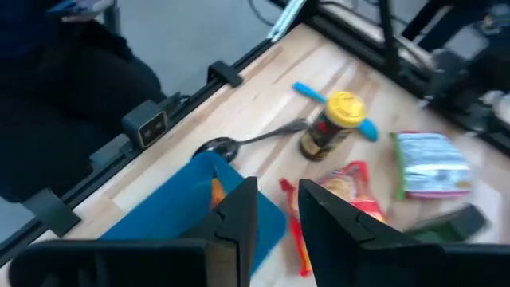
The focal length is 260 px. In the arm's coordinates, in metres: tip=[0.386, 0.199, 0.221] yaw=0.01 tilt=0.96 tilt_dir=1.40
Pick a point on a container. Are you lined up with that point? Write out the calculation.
Container: pixel (343, 115)
Where the gripper would land if lowered straight down: (216, 266)
Gap right in the image ≈ 0.127 m
Gap up in the image ≈ 0.156 m
Image right, in the arm's axes = (cos(yaw), sin(yaw)) = (cos(0.01), sin(0.01)) = (1.000, 0.010)
Image up, in the arm's axes = (-sin(yaw), cos(yaw)) = (-0.010, 1.000)
Move = gap right × image right + gap up × image up = 0.127 × (1.000, 0.010) + 0.156 × (-0.010, 1.000) = (0.125, 0.157) m
Goal = tip + move = (0.386, 0.199) + (0.125, 0.157) = (0.511, 0.356) m
Distance to move = √(0.125² + 0.157²) = 0.201 m
Lined up (within 0.02 m)? 0.201 ≥ 0.02, so no
